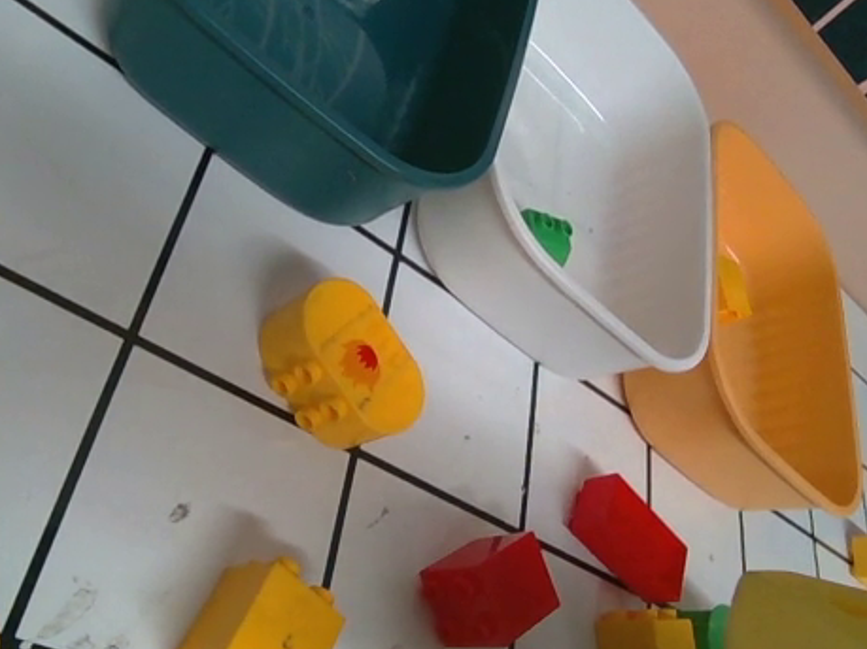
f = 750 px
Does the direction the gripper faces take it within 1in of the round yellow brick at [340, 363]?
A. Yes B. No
B
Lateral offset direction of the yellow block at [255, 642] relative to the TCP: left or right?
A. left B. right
A
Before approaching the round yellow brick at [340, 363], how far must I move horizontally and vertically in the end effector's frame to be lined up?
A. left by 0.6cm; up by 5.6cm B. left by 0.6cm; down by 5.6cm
B
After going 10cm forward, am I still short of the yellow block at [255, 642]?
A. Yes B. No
B
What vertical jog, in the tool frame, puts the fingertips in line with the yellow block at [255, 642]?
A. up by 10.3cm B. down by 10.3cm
B
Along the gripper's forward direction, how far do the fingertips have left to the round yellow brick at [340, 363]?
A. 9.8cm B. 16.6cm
B
